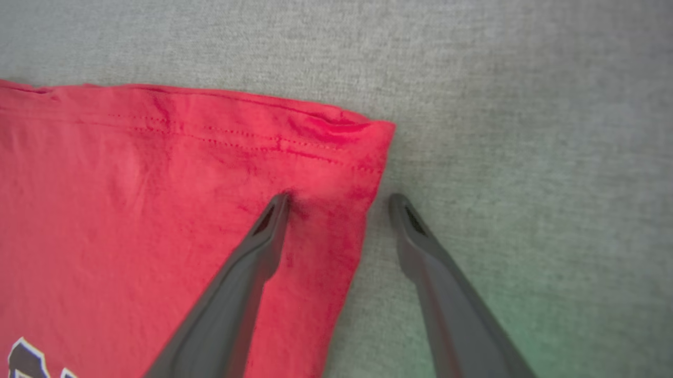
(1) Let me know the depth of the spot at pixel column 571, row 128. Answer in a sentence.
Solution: The depth is 8.1 centimetres.
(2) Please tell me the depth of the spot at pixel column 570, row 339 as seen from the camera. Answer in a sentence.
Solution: Its depth is about 8.2 centimetres.
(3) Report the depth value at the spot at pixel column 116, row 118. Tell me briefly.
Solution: Looks like 12.0 centimetres.
